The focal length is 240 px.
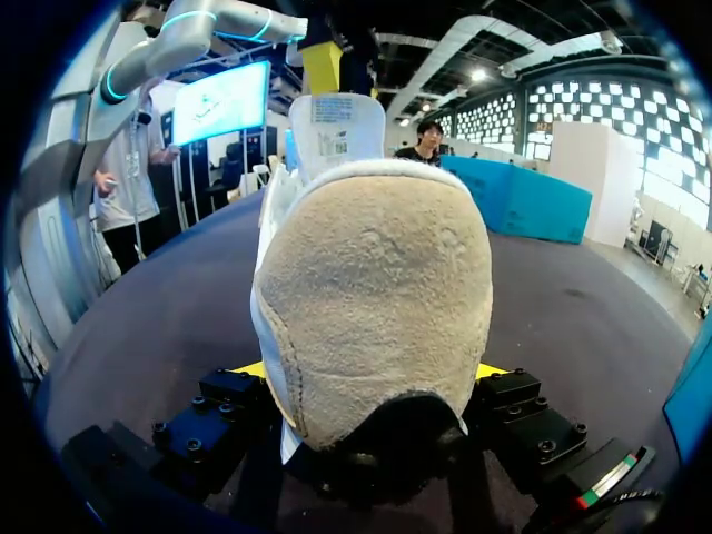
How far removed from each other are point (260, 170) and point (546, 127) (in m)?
6.632

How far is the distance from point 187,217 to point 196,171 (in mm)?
554

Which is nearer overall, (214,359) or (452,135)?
(214,359)

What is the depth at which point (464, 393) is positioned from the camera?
0.062 m

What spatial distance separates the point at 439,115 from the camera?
220.14 inches

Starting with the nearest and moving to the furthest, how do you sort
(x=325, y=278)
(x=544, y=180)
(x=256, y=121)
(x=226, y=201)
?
(x=325, y=278) → (x=544, y=180) → (x=256, y=121) → (x=226, y=201)

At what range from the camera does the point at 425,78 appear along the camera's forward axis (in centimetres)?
476.3

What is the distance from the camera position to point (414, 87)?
5.128 m

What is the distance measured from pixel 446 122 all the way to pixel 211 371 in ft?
24.677

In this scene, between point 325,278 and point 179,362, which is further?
point 179,362

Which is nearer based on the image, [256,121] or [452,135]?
[256,121]

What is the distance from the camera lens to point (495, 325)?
17.8cm

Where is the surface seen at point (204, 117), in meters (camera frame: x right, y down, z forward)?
(-1.485, -1.385, 1.319)

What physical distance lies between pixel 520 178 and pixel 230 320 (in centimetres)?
47.4

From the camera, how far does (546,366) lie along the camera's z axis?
0.432 ft

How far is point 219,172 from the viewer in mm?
2691

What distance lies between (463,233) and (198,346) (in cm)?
18.7

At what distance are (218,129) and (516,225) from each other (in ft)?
7.371

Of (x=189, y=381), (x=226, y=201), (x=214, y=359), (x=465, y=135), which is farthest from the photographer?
(x=465, y=135)

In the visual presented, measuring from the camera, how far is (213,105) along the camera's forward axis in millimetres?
1292

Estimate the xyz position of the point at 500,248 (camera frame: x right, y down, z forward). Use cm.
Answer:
(20.6, -4.0, 33.4)

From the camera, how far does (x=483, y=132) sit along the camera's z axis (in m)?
5.190

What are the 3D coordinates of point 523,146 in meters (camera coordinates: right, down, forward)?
(3.894, -3.268, 4.424)
